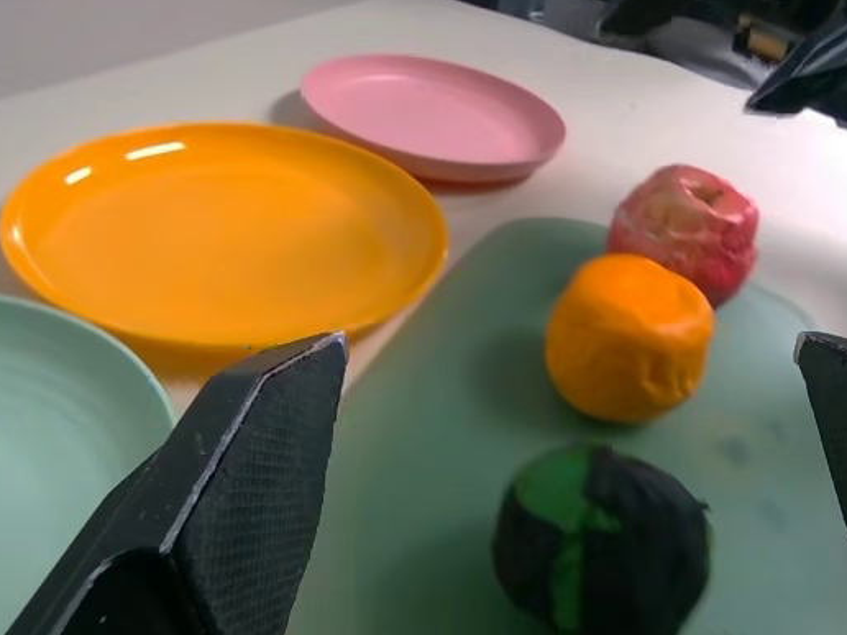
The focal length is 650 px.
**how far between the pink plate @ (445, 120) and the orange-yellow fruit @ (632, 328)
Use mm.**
317 millimeters

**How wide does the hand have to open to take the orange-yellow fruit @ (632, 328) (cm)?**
6 centimeters

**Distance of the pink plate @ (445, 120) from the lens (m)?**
0.51 meters

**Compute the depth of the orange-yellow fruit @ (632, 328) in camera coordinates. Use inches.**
10 inches

